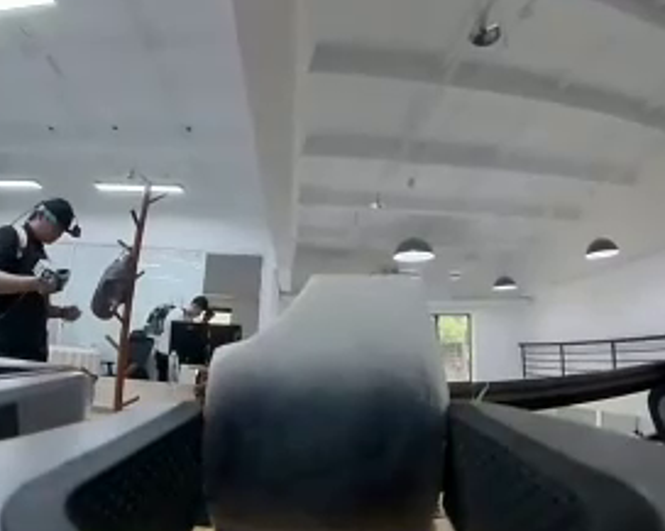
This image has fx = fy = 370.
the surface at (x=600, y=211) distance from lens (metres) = 6.04
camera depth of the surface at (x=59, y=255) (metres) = 5.24
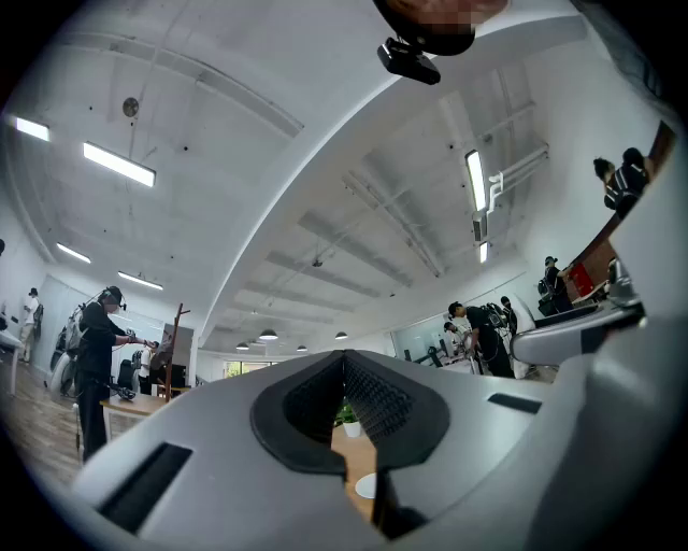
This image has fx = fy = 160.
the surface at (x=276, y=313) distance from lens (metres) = 6.22
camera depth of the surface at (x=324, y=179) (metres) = 0.89
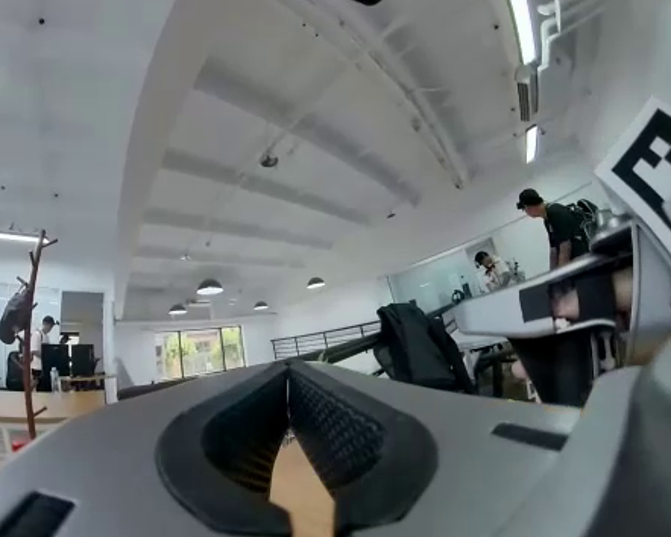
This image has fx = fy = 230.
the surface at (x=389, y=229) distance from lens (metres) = 6.66
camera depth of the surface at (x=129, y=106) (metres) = 1.58
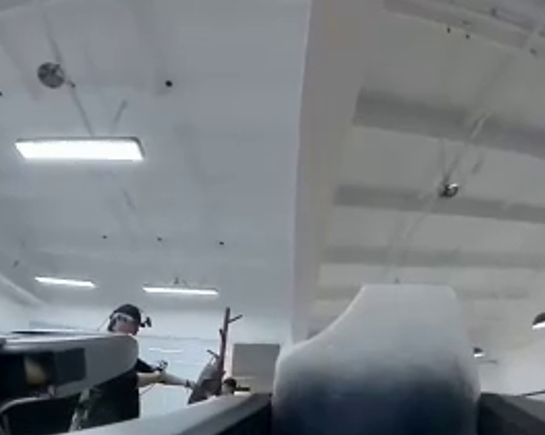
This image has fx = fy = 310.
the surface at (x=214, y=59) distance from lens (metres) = 2.75
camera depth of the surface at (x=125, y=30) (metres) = 2.57
